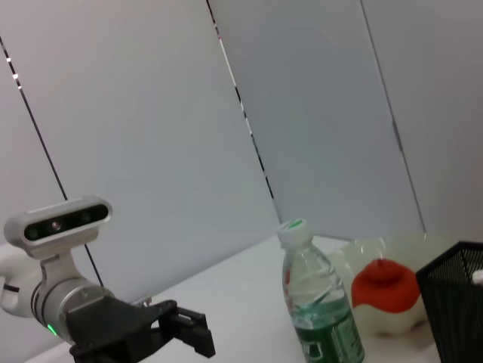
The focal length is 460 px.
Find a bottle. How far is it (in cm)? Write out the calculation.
Location: (317, 310)
Edge pixels: (288, 311), (346, 293)
Size in the image = √((346 - 288)² + (311 - 293)²) = 61 px
Physical size ≈ 5.8 cm
Depth = focal length · physical size / size in the image = 460 · 5.8 / 61 = 43.7 cm
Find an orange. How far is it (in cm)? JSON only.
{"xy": [385, 283], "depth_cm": 54.0}
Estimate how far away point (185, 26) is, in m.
0.945
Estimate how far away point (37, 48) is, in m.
0.834
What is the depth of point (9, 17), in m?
0.814
